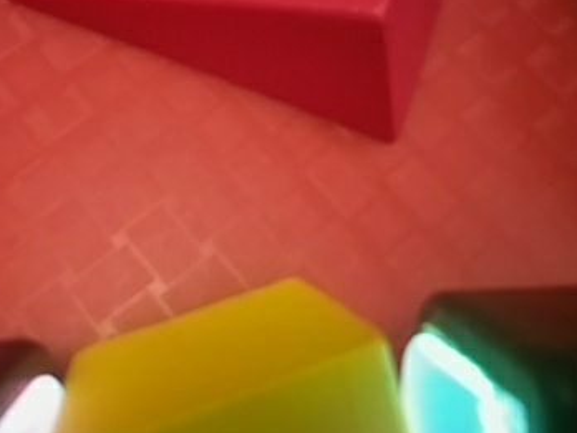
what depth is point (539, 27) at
3.8 in.
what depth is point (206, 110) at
3.3 in.
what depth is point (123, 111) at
3.2 in.
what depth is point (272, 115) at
3.3 in.
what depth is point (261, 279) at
3.0 in.
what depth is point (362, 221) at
3.2 in.
